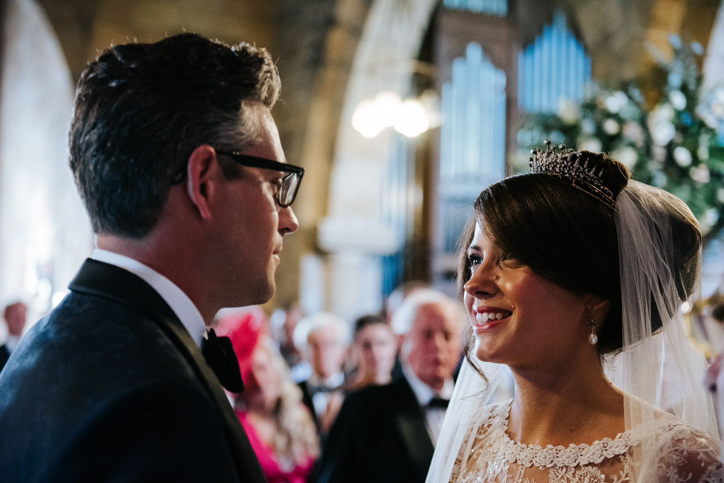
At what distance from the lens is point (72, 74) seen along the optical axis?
6.87m

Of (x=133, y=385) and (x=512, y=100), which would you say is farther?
(x=512, y=100)

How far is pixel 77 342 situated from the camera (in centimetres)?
108

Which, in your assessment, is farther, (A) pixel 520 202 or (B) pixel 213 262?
(A) pixel 520 202

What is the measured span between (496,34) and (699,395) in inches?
356

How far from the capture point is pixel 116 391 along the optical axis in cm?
101

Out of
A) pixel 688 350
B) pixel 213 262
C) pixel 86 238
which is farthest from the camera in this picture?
pixel 86 238

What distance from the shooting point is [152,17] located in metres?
7.55

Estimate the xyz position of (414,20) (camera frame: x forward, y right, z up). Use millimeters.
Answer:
(7750, 655, 2746)

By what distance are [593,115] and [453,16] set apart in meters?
5.50

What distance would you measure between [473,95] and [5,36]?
7.03 m

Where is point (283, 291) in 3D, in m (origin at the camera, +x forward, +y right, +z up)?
(8.18, -1.03, -0.65)

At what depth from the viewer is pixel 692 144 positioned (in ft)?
13.2

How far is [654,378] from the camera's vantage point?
1.59m

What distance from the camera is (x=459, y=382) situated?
2051 mm

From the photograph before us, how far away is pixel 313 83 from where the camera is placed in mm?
7562

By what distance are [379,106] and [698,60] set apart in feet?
8.85

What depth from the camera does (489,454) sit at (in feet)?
5.63

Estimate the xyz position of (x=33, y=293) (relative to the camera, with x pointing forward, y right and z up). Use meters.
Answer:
(7.05, -3.71, -0.59)

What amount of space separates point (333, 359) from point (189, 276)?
356 cm

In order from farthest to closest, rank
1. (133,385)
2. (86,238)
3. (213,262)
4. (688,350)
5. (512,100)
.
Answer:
(512,100) > (86,238) > (688,350) > (213,262) > (133,385)

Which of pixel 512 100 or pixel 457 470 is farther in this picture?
pixel 512 100

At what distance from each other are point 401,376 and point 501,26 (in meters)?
8.27
